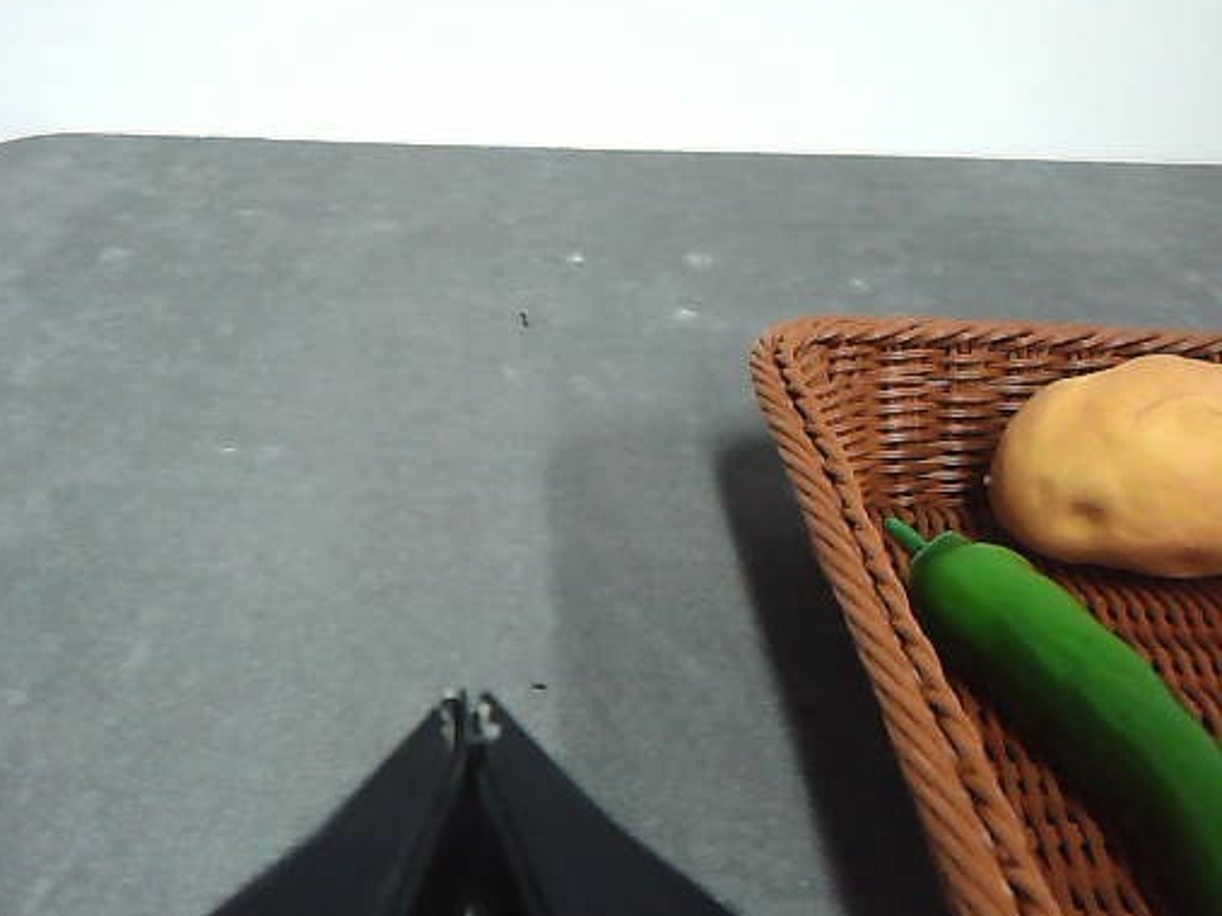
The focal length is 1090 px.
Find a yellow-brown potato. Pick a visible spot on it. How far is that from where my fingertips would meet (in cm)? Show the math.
Where the fingertips would meet: at (468, 731), depth ≈ 13.3 cm
Yellow-brown potato: at (1107, 466), depth ≈ 30.3 cm
Ahead = object depth − fingertip depth = 30.3 − 13.3 = 17.0 cm
Right of the fingertips ≈ 17.6 cm
Down from the fingertips ≈ -3.9 cm
Distance = √(ahead² + right² + down²) = √(17.0² + 17.6² + (-3.9)²) = 24.8 cm
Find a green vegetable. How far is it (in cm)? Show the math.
Location: (1068, 683)
Edge pixels: (1049, 755), (1152, 671)
Apparent span = √((1152 − 1049)² + (755 − 671)²) = 133 px
Real span ≈ 3.0 cm
Distance from the camera = focal length × real span ÷ apparent span = 1090 × 3.0 ÷ 133 = 24.6 cm
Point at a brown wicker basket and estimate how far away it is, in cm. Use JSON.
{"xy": [888, 410], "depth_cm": 36.3}
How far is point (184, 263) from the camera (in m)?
0.549
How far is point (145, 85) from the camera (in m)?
0.703
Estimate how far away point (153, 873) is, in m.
0.250
